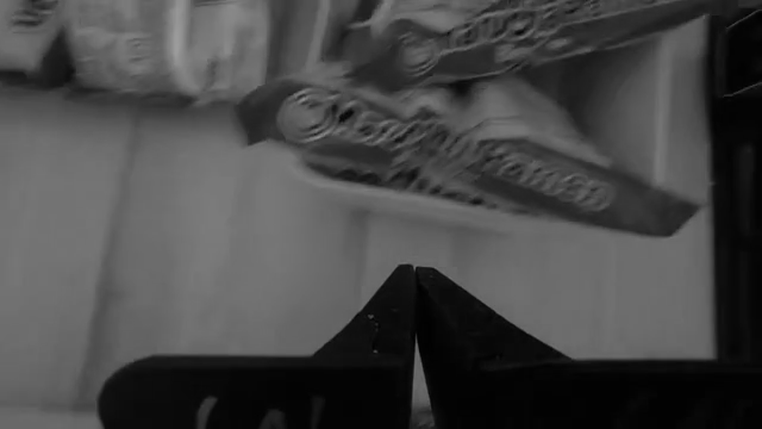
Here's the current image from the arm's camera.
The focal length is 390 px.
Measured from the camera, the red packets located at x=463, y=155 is 5.2 in away.
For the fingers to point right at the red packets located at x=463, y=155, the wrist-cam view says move up.
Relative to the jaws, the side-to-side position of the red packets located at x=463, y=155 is 0.7 in right.
